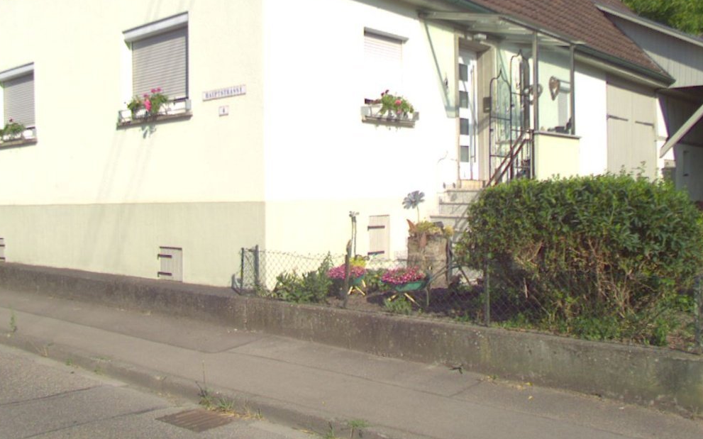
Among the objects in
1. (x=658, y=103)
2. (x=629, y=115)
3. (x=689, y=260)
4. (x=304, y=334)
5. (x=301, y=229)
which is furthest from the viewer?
(x=658, y=103)

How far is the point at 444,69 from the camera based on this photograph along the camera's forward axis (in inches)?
431

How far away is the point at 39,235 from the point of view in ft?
36.6

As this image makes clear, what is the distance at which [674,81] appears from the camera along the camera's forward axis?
18902 millimetres

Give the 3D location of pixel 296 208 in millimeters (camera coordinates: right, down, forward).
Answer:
(-660, -123, 8382)

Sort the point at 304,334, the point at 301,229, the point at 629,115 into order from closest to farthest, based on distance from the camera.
the point at 304,334 < the point at 301,229 < the point at 629,115

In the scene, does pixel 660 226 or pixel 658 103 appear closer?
pixel 660 226

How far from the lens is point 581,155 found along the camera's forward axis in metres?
11.2

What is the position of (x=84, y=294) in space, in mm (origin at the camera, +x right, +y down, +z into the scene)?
(-4047, 1110, 10373)

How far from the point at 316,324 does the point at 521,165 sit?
19.6 ft

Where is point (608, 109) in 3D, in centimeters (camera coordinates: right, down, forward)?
(564, -239, 1636)

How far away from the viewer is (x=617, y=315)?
18.7 feet

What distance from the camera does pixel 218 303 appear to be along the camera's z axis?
8428 mm

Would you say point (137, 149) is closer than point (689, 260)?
No

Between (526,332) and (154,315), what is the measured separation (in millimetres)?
4794

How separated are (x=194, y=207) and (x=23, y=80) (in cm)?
505

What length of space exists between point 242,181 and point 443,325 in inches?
111

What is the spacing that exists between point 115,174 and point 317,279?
3.44m

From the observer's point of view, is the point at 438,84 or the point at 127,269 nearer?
the point at 127,269

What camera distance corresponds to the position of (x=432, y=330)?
6.93 metres

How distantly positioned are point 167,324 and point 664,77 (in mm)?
15435

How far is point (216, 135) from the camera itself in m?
8.46

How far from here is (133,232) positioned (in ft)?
31.1
